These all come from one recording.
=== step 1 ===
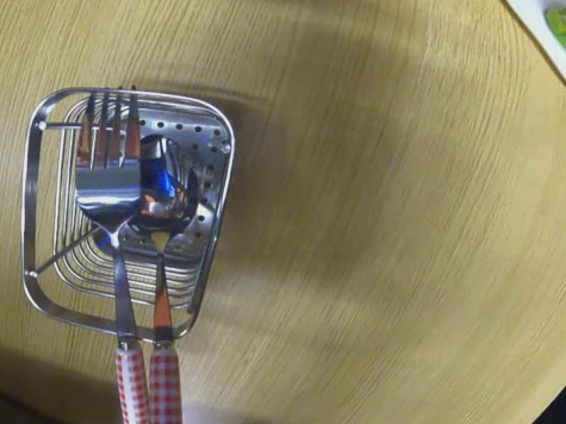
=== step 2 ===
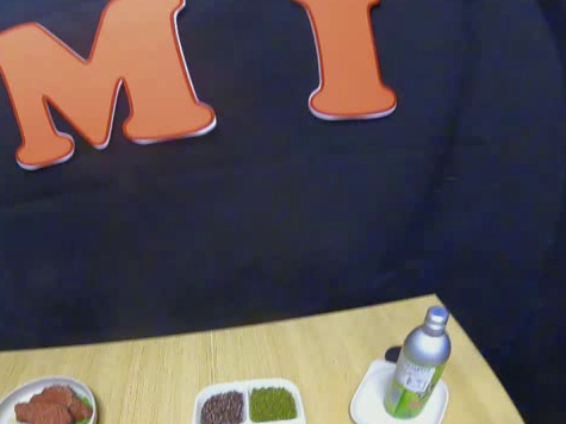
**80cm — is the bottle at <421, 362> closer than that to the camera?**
Yes.

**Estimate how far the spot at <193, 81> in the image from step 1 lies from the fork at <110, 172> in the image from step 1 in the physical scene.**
10.0cm.

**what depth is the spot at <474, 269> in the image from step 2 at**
75.7cm.

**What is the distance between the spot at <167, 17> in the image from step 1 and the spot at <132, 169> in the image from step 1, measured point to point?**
13.2cm.

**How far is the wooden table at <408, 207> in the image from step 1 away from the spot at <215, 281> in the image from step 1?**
13.4cm.

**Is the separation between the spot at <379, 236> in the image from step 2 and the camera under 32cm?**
No.

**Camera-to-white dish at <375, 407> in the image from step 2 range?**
47.0cm.

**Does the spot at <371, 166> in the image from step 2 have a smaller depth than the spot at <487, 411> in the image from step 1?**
No.

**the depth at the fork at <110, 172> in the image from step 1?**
14.3cm.

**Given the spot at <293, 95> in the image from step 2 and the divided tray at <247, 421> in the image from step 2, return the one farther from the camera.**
The spot at <293, 95> in the image from step 2.

